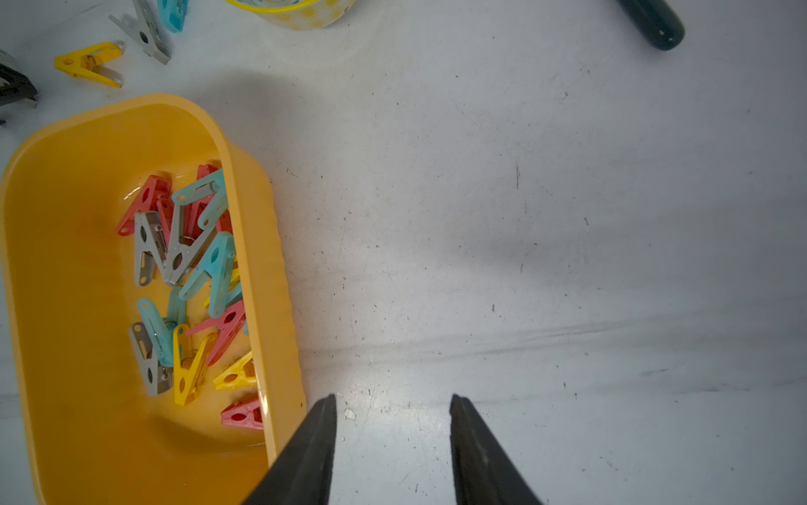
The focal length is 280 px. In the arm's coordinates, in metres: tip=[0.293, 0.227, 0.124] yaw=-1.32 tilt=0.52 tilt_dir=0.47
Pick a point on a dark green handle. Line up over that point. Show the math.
Dark green handle: at (665, 22)
Where the gripper would land: (416, 335)
Gap right in the picture ≈ 0.153 m
Gap up in the picture ≈ 0.188 m
Picture right, in the arm's axes = (cos(yaw), sin(yaw)) = (cos(-1.32), sin(-1.32)) = (0.248, -0.969)
Picture up, in the arm's axes = (-sin(yaw), cos(yaw)) = (0.969, 0.248)
Move = gap right · picture right + gap up · picture up = 0.153 · (0.248, -0.969) + 0.188 · (0.969, 0.248) = (0.220, -0.102) m
Target = tip + move = (0.293, 0.227) + (0.220, -0.102) = (0.513, 0.125) m
Length of the move = √(0.220² + (-0.102)²) = 0.242 m
Lined up to begin with (within 0.02 m)? 0.242 ≥ 0.02, so no
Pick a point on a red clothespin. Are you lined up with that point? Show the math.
Red clothespin: at (155, 188)
Where the gripper would land: (416, 335)
Gap right in the picture ≈ -0.203 m
Gap up in the picture ≈ 0.102 m
Picture right, in the arm's axes = (cos(yaw), sin(yaw)) = (cos(-1.32), sin(-1.32)) = (0.248, -0.969)
Picture up, in the arm's axes = (-sin(yaw), cos(yaw)) = (0.969, 0.248)
Move = gap right · picture right + gap up · picture up = -0.203 · (0.248, -0.969) + 0.102 · (0.969, 0.248) = (0.048, 0.222) m
Target = tip + move = (0.293, 0.227) + (0.048, 0.222) = (0.341, 0.449) m
Length of the move = √(0.048² + 0.222²) = 0.227 m
Lined up (within 0.02 m)? 0.227 ≥ 0.02, so no
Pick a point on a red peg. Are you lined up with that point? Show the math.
Red peg: at (242, 414)
Where the gripper would land: (416, 335)
Gap right in the picture ≈ -0.131 m
Gap up in the picture ≈ -0.058 m
Picture right, in the arm's axes = (cos(yaw), sin(yaw)) = (cos(-1.32), sin(-1.32)) = (0.248, -0.969)
Picture up, in the arm's axes = (-sin(yaw), cos(yaw)) = (0.969, 0.248)
Move = gap right · picture right + gap up · picture up = -0.131 · (0.248, -0.969) + (-0.058) · (0.969, 0.248) = (-0.089, 0.113) m
Target = tip + move = (0.293, 0.227) + (-0.089, 0.113) = (0.204, 0.340) m
Length of the move = √((-0.089)² + 0.113²) = 0.144 m
Lined up (within 0.02 m)? 0.144 ≥ 0.02, so no
